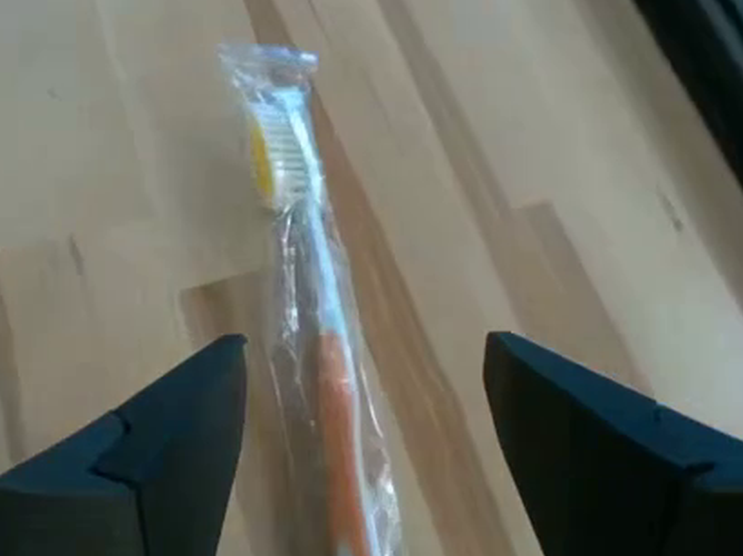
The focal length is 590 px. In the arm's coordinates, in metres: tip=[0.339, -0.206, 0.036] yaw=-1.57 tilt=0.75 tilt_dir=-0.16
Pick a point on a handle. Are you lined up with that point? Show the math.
Handle: at (337, 383)
Spot straight below the gripper: (336, 386)
Gap right in the picture: about 0.000 m
Gap up in the picture: about 0.001 m
Picture right, in the arm's axes = (cos(yaw), sin(yaw)) = (cos(-1.57), sin(-1.57)) = (0.001, -1.000)
Picture up, in the arm's axes = (-sin(yaw), cos(yaw)) = (1.000, 0.001)
Move = gap right * picture right + gap up * picture up = 0.000 * (0.001, -1.000) + 0.001 * (1.000, 0.001) = (0.001, 0.000) m
Target = tip + move = (0.339, -0.206) + (0.001, 0.000) = (0.340, -0.206) m
Length of the move = sqrt(0.001^2 + 0.000^2) = 0.001 m
Lined up (within 0.02 m)? 0.001 < 0.02, so yes
